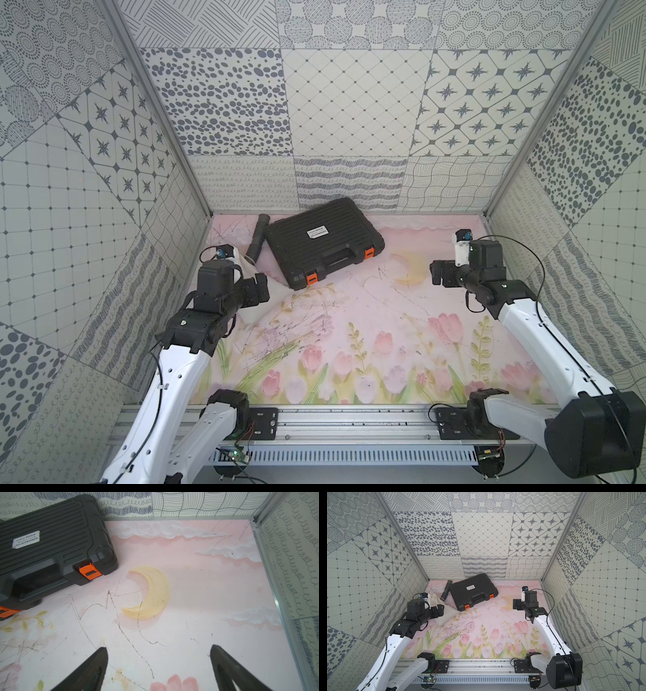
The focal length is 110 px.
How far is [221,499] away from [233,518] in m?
0.082

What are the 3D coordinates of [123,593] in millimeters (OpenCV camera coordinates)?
(-97, 11, 318)

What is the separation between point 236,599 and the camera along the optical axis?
29.5 cm

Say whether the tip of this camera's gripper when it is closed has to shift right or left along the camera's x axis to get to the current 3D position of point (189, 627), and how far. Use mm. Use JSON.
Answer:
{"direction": "right", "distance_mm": 78}

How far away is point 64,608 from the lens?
312 mm

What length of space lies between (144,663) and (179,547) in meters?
0.324

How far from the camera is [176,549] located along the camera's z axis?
0.363 m

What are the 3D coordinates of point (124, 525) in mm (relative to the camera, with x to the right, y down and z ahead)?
(-125, -221, 414)

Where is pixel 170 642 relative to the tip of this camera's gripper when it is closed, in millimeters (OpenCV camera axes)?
(29, 69, 172)

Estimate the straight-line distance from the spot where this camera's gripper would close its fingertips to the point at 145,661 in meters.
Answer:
0.194

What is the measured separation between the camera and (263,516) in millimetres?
397

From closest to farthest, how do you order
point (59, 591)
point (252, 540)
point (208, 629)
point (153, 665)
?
point (153, 665)
point (208, 629)
point (59, 591)
point (252, 540)

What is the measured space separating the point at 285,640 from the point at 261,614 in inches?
2.53

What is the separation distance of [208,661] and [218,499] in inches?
18.27

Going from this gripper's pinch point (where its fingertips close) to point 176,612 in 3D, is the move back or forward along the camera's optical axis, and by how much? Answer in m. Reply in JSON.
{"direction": "forward", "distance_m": 0.196}

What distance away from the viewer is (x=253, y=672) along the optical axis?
0.238m

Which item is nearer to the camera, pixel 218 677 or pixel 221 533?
pixel 218 677

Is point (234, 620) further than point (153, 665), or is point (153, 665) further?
point (234, 620)

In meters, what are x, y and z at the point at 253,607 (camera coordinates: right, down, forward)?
(0.244, 0.045, 0.284)

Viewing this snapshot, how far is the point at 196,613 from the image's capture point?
0.287 metres

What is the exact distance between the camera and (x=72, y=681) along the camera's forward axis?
61 mm

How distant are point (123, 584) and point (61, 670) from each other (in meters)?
0.237

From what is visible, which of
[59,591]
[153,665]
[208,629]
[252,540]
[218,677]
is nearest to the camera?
[218,677]

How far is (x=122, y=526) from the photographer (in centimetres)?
41.2

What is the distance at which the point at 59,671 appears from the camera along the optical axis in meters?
0.258

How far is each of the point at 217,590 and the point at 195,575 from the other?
71mm

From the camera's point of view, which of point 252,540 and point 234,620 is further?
point 252,540
